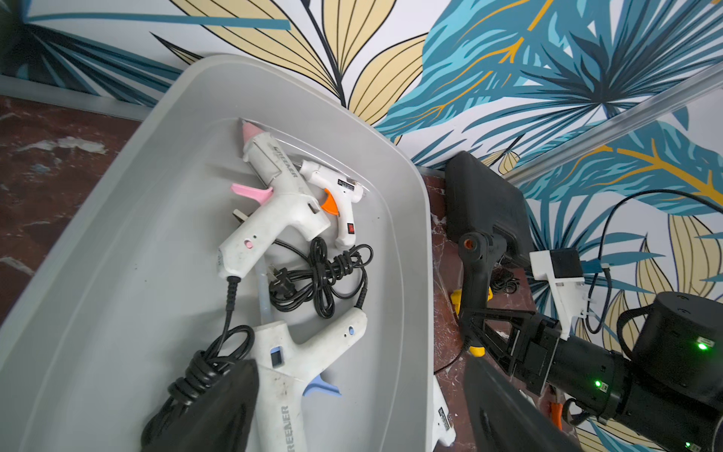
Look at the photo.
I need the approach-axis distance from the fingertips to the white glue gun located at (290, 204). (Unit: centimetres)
Around 22.1 cm

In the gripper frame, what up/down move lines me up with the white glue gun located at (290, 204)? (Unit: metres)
Down: 0.030 m

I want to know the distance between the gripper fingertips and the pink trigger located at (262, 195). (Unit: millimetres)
Around 248 mm

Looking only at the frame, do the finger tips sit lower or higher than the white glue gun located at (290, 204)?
Lower

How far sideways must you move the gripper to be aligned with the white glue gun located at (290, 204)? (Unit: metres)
Left: 0.085 m

